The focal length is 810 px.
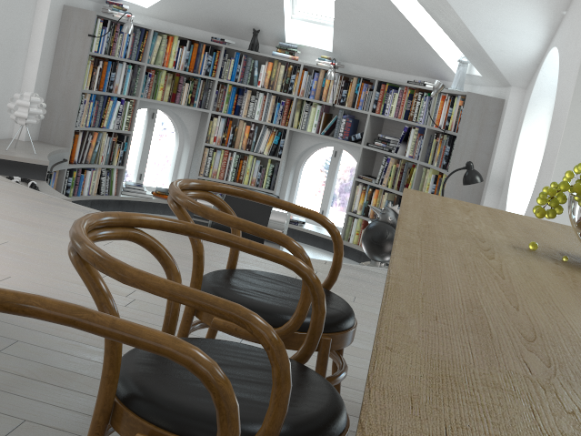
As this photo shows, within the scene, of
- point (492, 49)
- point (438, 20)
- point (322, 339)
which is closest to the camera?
point (322, 339)

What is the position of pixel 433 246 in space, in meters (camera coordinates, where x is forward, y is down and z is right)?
(1.70, 0.06, 0.30)

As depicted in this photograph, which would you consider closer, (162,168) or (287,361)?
(287,361)

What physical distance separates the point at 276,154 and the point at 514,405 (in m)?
8.98

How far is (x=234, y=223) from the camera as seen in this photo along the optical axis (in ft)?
6.73

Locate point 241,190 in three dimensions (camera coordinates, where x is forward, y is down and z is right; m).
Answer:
(2.53, -0.09, -0.15)

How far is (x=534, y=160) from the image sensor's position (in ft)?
22.1

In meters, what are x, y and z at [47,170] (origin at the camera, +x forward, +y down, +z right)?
(7.00, -0.41, -2.10)

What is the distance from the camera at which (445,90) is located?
8.05 m

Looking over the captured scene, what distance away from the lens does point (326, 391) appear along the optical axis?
1620 millimetres

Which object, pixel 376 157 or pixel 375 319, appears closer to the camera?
pixel 375 319

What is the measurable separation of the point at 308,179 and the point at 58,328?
94.7ft

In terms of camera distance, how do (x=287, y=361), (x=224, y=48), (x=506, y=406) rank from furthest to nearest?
(x=224, y=48)
(x=287, y=361)
(x=506, y=406)

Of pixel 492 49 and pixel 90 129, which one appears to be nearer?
pixel 492 49

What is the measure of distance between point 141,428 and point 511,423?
0.81 meters

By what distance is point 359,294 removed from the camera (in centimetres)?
459

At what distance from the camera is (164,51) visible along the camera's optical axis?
29.0ft

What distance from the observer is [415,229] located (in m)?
1.88

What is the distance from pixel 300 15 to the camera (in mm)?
9358

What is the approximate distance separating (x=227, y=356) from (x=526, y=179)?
18.0 ft

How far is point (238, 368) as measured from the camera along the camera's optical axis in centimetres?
164

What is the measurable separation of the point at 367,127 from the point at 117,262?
780cm

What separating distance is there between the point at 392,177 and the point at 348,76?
147 centimetres
